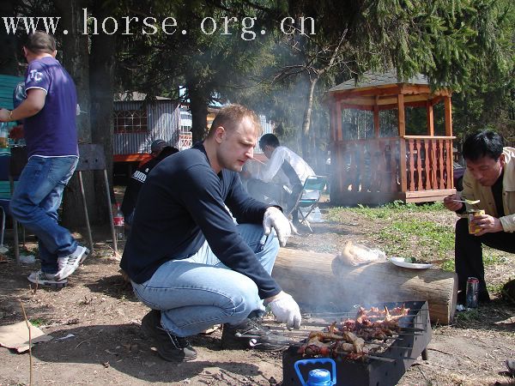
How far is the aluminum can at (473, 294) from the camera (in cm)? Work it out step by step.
Opposite edges: (472, 277), (471, 308)
True span ~ 25.5 cm
Span in pixels = sqrt((472 - 471)**2 + (308 - 277)**2) = 31 px
Focal length ~ 510 px
Distance = focal length * true span / span in pixels = 510 * 25.5 / 31 = 419.5 cm
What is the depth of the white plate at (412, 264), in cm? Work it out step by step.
Opposite edges: (388, 260), (432, 266)
True span ~ 33.1 cm
Span in pixels = sqrt((432 - 388)**2 + (266 - 260)**2) = 44 px
Distance = focal length * true span / span in pixels = 510 * 33.1 / 44 = 383.7 cm
